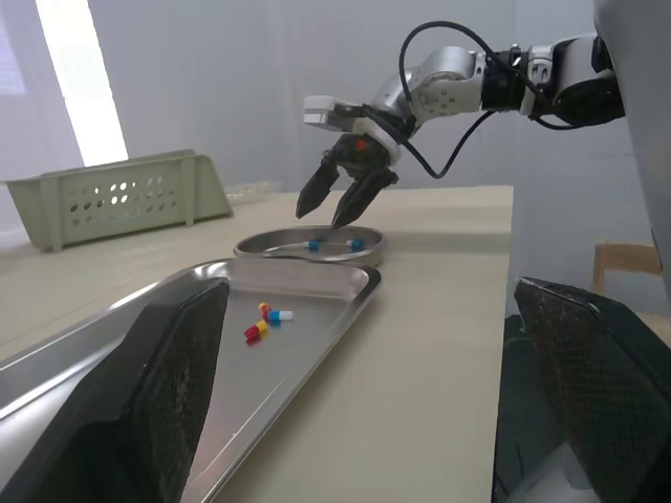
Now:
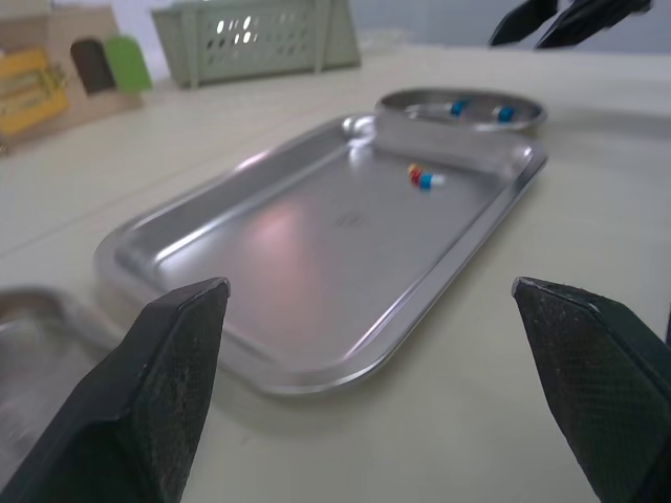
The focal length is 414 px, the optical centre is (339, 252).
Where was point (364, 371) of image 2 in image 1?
out of view
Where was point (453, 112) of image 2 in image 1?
[311, 249]
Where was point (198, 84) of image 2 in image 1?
[61, 247]
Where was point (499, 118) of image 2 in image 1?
[352, 250]
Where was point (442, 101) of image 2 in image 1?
[301, 240]
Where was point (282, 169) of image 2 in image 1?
[127, 323]
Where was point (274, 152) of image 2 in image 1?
[116, 306]
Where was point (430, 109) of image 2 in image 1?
[288, 247]
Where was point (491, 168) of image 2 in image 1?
[336, 294]
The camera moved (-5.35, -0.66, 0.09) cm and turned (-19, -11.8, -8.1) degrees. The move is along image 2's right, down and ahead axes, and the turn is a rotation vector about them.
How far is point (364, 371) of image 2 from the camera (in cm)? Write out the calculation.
Same point in image 1: out of view, so can't triangulate
Depth ≈ 17.1 cm
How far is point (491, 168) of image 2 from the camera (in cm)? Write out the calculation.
Same point in image 1: (336, 294)
Lens distortion: small
Corrected for the turn = (336, 294) rotated by (19, 11.8, 8.1) degrees = (428, 160)
Parallax in x = 428 - 491 = -63 px
Pixels from centre = 428 - 339 = 89 px
Depth = (focal length · move right - pixels from centre · move ahead) / parallax = (414 · (-5.35) - 89 · 0.09) / (-63) = (-2214.9 - 8.01) / (-63) = -2222.91 / (-63) = 35.3 cm
